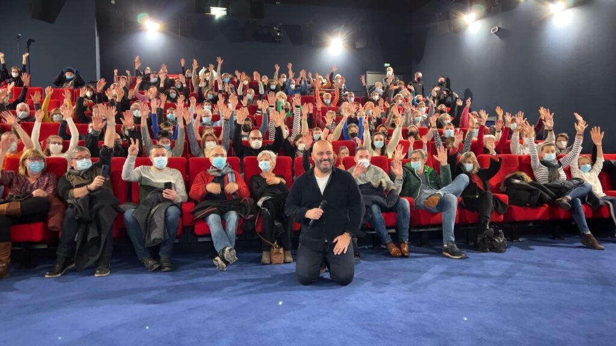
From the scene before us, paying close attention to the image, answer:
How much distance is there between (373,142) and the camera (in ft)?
15.0

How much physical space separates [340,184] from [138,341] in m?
1.42

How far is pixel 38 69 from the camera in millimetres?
9242

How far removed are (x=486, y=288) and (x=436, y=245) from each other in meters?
1.32

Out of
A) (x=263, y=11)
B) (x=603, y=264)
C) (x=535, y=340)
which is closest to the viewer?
(x=535, y=340)

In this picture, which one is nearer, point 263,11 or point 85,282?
point 85,282

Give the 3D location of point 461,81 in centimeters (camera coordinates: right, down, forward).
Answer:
(362, -216, 1053)

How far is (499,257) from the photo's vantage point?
11.2 ft

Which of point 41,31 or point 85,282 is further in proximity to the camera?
point 41,31

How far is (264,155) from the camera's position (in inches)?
140

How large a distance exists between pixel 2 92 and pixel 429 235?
5.27 meters

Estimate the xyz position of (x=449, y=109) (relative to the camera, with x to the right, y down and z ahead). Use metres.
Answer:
(2.64, -1.20, 8.38)

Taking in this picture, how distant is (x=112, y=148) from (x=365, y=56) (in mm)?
10181

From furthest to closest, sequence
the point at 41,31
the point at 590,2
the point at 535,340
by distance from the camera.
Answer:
the point at 41,31
the point at 590,2
the point at 535,340

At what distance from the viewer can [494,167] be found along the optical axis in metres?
4.12

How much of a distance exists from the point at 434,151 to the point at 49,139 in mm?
3828

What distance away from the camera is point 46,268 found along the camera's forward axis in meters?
3.20

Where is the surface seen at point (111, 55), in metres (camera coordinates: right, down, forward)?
(-4.81, -2.88, 10.95)

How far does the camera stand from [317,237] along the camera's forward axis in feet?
9.13

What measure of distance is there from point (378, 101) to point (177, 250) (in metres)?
5.77

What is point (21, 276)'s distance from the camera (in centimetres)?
297

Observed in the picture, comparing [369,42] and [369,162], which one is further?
[369,42]

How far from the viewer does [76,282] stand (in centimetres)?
283
